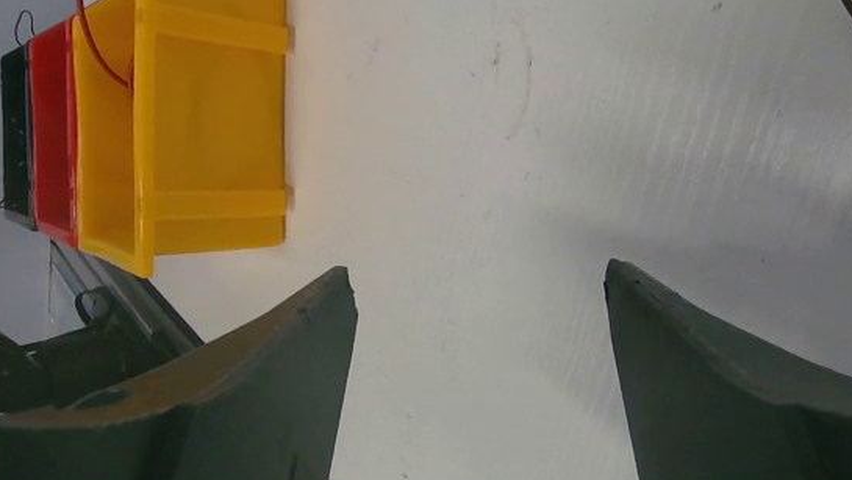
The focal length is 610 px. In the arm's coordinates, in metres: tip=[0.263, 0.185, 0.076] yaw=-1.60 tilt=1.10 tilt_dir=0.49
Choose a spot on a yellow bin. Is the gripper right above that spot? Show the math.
Yellow bin: pixel (180, 150)
Where the gripper would land: (625, 260)
Error right in the image ≈ -0.209 m
Error up in the image ≈ 0.045 m
Image right, in the arm's axes = (cos(yaw), sin(yaw)) = (cos(-1.60), sin(-1.60)) = (-0.029, -1.000)
Image up, in the arm's axes = (-sin(yaw), cos(yaw)) = (1.000, -0.029)
Move = error right * image right + error up * image up = -0.209 * (-0.029, -1.000) + 0.045 * (1.000, -0.029) = (0.051, 0.208) m
Goal = tip + move = (0.263, 0.185) + (0.051, 0.208) = (0.314, 0.393) m
Length of the move = sqrt(0.051^2 + 0.208^2) = 0.214 m
Lined up (within 0.02 m)? 0.214 >= 0.02, so no
